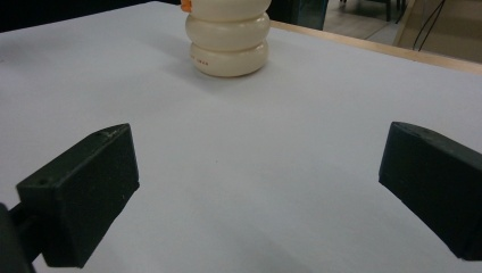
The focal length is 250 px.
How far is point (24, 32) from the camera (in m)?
0.447
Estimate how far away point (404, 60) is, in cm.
33.5
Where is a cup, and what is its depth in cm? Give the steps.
Location: (229, 43)
Edge pixels: (190, 38), (265, 38)
Span in the image = 265 - 190 = 75 px
Physical span ~ 8.7 cm
Depth = focal length * physical span / span in the image = 250 * 8.7 / 75 = 29.0 cm
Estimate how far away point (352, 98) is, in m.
0.264
